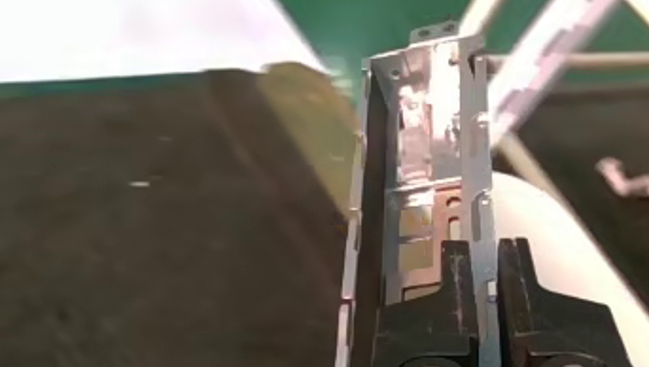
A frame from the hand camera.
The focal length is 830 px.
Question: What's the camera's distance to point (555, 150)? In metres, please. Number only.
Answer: 1.23

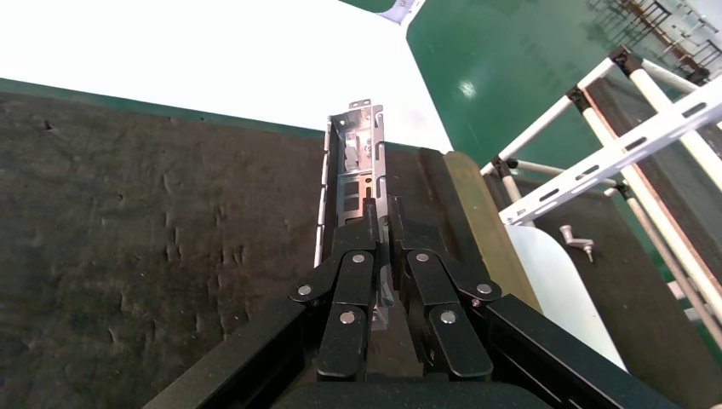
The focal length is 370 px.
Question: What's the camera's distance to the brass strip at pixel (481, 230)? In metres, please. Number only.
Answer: 0.31

